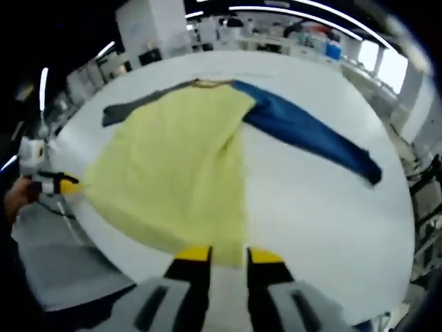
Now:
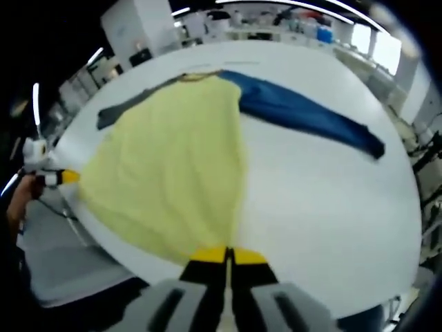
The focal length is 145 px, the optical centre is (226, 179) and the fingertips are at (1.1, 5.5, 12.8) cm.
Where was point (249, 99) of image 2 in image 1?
[258, 111]
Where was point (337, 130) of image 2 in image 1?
[338, 152]
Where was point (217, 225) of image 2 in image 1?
[223, 228]
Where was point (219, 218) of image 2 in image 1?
[225, 223]
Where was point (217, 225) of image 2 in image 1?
[224, 228]
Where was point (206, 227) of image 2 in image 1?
[213, 229]
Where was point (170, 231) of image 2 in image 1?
[179, 230]
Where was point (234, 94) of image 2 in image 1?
[245, 105]
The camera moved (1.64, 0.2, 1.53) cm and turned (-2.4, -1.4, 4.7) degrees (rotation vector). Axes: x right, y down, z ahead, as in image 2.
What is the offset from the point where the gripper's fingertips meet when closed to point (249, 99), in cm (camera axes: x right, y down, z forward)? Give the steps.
In image 1: (258, 111)
Lens distortion: too large to triangulate
Depth by eye ≈ 23.1 cm
Right of the camera ≈ 4.0 cm
Down from the camera ≈ -14.3 cm
Offset = (right, down, depth) - fingertips = (4.0, -14.3, 23.1) - (1.1, 5.5, 12.8) = (2.9, -19.8, 10.3) cm
Is that point where the fingertips would close? no
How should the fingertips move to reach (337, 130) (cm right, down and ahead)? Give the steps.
In image 1: (338, 152)
Lens distortion: too large to triangulate
Depth by eye ≈ 17.9 cm
Right of the camera ≈ 18.3 cm
Down from the camera ≈ -8.1 cm
Offset = (right, down, depth) - fingertips = (18.3, -8.1, 17.9) - (1.1, 5.5, 12.8) = (17.2, -13.6, 5.1) cm
Is that point where the fingertips would close? no
